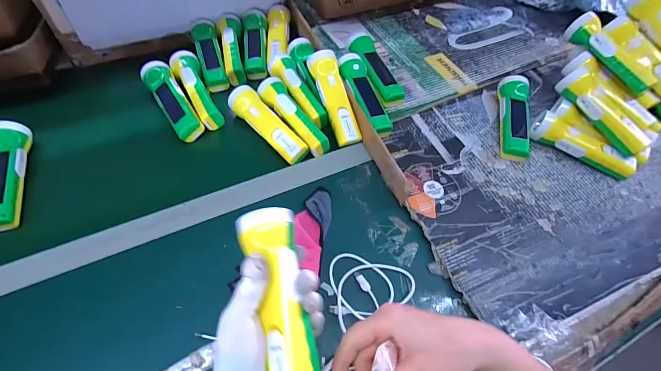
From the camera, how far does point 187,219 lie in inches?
19.44

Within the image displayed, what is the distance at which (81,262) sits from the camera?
46.0 centimetres

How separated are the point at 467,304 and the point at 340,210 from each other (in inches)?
8.51

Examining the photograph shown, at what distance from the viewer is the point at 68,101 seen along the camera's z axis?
0.663 m

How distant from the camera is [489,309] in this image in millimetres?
450

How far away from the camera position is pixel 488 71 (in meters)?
0.715

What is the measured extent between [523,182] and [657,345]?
0.966 metres

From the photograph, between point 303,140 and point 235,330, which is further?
point 303,140

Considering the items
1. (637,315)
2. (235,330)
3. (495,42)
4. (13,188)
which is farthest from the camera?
(495,42)

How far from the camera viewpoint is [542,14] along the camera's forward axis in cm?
86.0

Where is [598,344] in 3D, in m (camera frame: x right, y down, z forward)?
(0.313, 0.186, 0.403)

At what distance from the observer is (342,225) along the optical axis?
510mm

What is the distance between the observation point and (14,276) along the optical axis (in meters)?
0.445

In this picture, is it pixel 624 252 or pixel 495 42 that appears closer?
pixel 624 252

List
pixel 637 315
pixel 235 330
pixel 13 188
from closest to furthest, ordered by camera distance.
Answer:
pixel 235 330 < pixel 637 315 < pixel 13 188

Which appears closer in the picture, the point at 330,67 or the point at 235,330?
the point at 235,330

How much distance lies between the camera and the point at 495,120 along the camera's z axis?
0.637 metres

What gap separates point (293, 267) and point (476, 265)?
0.290m

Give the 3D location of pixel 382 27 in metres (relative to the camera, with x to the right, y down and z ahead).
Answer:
(0.118, -0.359, 0.783)

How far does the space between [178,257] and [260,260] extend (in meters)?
0.212

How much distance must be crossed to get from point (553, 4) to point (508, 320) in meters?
0.813

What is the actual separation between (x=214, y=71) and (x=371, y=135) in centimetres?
32.8

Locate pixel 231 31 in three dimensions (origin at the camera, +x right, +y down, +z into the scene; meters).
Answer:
(-0.202, -0.313, 0.702)
